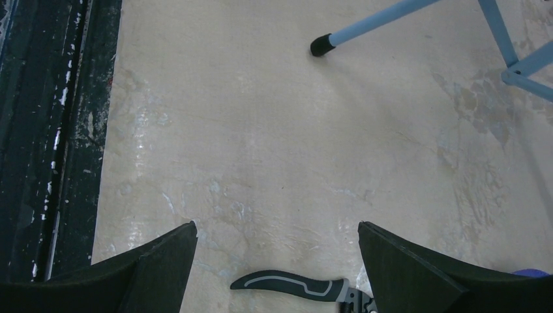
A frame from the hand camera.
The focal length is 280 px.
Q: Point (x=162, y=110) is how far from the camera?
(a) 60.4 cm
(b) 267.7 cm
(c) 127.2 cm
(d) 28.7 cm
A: (d)
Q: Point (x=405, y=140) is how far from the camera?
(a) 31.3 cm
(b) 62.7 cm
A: (a)
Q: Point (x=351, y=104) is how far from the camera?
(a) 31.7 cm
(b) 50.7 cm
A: (a)
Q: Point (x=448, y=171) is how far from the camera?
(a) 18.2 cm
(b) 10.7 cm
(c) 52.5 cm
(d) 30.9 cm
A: (d)
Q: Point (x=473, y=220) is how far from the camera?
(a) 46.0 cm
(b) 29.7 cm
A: (b)
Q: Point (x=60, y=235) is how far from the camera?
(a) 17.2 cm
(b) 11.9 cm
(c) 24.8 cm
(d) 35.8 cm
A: (c)
